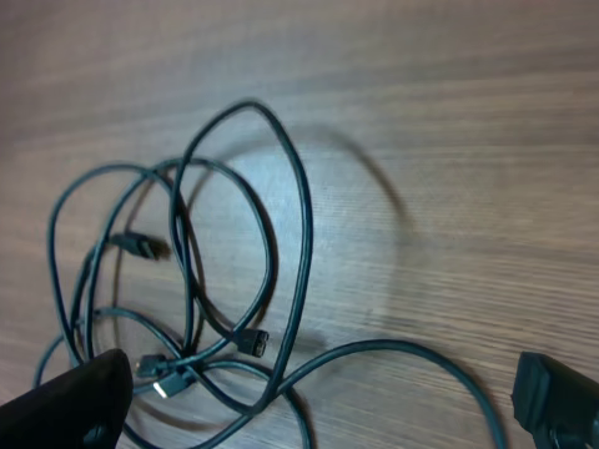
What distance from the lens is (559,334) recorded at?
0.19 metres

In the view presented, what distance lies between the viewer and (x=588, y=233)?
0.619 ft

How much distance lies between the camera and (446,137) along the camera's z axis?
0.23 m

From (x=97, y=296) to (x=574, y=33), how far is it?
387 millimetres

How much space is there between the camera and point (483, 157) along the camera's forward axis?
0.22 metres

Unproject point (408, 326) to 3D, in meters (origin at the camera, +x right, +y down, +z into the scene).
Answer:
(0.062, 0.058, 0.226)

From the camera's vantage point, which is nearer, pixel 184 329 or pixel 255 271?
pixel 255 271

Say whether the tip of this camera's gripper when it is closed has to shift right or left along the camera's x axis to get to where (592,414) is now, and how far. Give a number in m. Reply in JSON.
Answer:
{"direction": "right", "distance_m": 0.045}

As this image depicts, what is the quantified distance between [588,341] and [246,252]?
0.678 feet

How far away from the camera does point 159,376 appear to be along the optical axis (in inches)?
11.58

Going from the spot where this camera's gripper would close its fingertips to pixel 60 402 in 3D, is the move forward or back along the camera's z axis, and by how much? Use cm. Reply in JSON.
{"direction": "back", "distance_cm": 2.1}

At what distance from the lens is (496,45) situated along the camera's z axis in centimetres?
22.2

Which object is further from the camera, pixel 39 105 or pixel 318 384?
pixel 39 105

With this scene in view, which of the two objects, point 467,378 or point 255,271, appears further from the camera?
point 255,271

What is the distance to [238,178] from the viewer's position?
296mm

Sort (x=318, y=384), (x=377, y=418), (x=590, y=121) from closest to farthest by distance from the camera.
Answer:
1. (x=590, y=121)
2. (x=377, y=418)
3. (x=318, y=384)

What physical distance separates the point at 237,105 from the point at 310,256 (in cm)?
13.4

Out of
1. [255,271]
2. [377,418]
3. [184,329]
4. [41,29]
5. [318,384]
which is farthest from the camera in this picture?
[41,29]

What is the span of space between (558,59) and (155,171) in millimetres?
292

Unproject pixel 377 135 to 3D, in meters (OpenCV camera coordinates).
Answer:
(0.049, -0.056, 0.251)

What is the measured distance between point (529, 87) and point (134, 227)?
304mm

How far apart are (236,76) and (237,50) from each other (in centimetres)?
2.2

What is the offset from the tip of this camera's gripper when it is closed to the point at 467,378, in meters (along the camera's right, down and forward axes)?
(0.081, 0.046, 0.110)

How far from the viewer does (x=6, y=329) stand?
0.41 meters

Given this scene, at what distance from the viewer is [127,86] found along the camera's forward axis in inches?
14.76

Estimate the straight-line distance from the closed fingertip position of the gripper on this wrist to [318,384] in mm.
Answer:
166

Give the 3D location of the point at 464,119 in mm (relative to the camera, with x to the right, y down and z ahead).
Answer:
(95, -61, 226)
